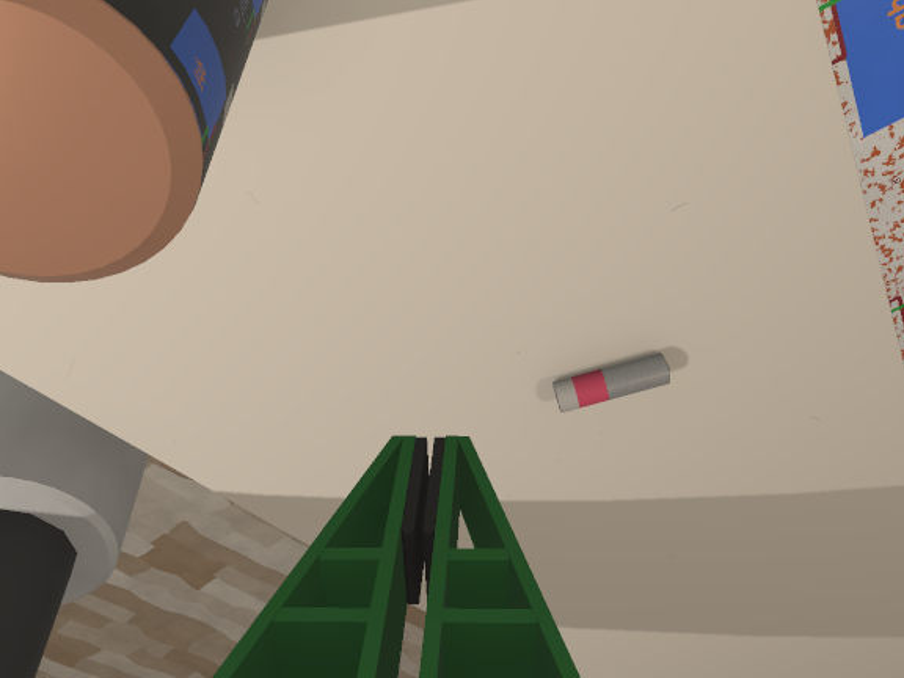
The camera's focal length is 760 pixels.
Q: What left-right shift would put the TCP in line with the can at [116, 85] in mm?
A: Left 46 mm.
Q: How far is it from the fingertips to the battery at [612, 382] in mm?
A: 226 mm.
Q: distance gripper fingertips→pixel [879, 200] in mm?
A: 266 mm.
Q: Tool tip moves 11 mm along its heading. Still short of the can at [116, 85] afterwards?
A: Yes.
Q: How much more must the gripper move forward for its fingers to be level with pixel [269, 142] in mm?
A: 165 mm.
Q: how far in front of the tool tip is pixel [509, 437], along the approach
Measure in mm.
A: 197 mm.
Q: Up-down offset from the TCP line to the can at [116, 85], per the wrist camera in mm?
A: Up 50 mm.
